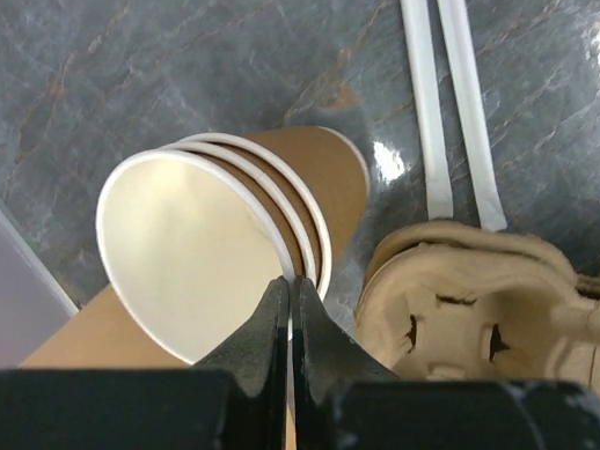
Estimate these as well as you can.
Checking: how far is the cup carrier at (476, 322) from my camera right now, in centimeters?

25.4 centimeters

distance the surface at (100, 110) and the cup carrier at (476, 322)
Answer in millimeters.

262 millimeters

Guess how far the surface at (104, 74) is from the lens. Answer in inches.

10.9 inches

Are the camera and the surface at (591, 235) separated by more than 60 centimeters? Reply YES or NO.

NO

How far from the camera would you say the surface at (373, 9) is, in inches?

9.1 inches

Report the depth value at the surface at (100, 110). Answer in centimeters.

28.7 centimeters

